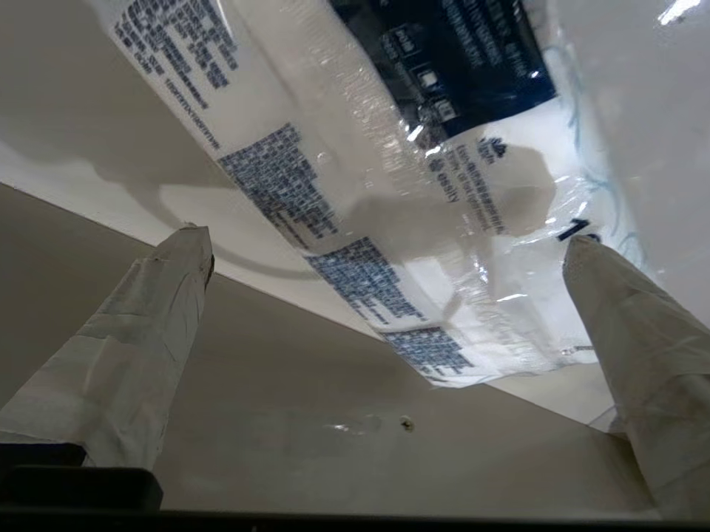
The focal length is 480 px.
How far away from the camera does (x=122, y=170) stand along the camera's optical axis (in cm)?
18.5

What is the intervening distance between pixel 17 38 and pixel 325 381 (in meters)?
0.168

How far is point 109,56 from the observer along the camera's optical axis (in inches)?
6.34

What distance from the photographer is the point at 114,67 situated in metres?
0.163

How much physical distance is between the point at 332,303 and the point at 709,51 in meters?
0.168

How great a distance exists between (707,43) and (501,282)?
10.6cm

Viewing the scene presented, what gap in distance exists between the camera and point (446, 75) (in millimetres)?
115

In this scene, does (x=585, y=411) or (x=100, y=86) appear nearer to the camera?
(x=100, y=86)

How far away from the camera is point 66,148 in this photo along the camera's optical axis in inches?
7.04

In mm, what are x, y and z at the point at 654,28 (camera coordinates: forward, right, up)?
(157, 97, 77)

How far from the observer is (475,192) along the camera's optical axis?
0.435 ft

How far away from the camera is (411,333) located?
0.168 metres

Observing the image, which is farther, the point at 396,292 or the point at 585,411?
the point at 585,411

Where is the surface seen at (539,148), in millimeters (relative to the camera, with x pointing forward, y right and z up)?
(127, 48, 31)

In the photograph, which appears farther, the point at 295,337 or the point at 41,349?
the point at 295,337

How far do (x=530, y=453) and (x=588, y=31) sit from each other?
195 mm

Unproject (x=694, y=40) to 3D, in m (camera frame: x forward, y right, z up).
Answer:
(0.160, 0.111, 0.074)

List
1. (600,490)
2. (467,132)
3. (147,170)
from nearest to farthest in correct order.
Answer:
1. (467,132)
2. (147,170)
3. (600,490)

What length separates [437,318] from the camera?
160mm

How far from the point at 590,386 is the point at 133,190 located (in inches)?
10.07

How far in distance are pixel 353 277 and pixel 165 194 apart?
8.9 cm

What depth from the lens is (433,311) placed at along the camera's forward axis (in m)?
0.158

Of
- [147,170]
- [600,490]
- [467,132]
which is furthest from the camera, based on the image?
[600,490]
